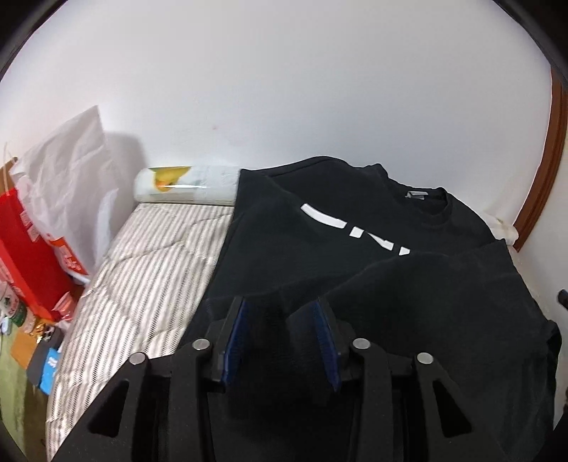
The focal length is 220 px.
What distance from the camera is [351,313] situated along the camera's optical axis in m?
0.137

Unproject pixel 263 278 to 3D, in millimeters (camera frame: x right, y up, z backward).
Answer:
(-16, -29, -191)

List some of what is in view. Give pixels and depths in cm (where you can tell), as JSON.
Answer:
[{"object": "shirt", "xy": [355, 256], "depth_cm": 22.4}, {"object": "white bag", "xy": [71, 170]}, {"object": "striped mattress", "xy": [141, 269], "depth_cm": 19.8}, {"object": "red box", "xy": [32, 256]}, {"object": "wrapped white roll", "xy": [185, 185], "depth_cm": 26.6}]

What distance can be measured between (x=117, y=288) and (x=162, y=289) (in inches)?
2.13

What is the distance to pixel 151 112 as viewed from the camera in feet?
0.794

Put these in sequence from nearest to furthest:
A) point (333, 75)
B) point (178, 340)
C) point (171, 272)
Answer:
point (178, 340)
point (171, 272)
point (333, 75)

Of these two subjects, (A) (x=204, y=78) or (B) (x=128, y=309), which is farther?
(A) (x=204, y=78)

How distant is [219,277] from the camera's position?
186 mm

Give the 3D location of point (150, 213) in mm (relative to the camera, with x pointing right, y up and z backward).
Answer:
(-183, 46, -265)

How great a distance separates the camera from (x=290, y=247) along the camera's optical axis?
219 millimetres

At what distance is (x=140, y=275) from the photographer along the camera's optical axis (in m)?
0.192

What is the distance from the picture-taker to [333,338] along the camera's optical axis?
0.082 metres

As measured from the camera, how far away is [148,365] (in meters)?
0.062

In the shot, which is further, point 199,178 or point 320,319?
point 199,178

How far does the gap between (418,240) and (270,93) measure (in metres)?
0.286

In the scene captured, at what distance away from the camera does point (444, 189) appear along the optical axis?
0.319 metres

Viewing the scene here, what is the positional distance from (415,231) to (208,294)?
0.275 meters

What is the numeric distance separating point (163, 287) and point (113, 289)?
61 mm
